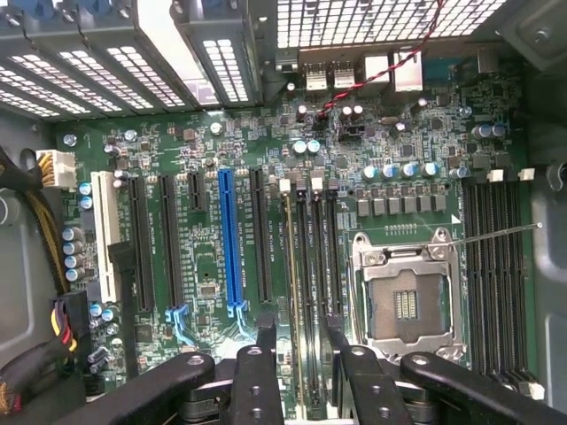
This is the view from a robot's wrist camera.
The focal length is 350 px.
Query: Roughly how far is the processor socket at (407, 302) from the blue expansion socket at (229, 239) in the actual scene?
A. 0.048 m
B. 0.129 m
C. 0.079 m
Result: B. 0.129 m
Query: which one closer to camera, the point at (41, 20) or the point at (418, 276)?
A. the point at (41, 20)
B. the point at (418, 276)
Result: A. the point at (41, 20)
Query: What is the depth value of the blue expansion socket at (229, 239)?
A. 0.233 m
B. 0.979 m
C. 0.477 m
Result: A. 0.233 m
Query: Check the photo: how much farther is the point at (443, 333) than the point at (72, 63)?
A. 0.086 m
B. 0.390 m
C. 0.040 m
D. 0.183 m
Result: A. 0.086 m
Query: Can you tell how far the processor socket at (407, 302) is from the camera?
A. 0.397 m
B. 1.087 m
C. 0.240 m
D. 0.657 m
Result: C. 0.240 m
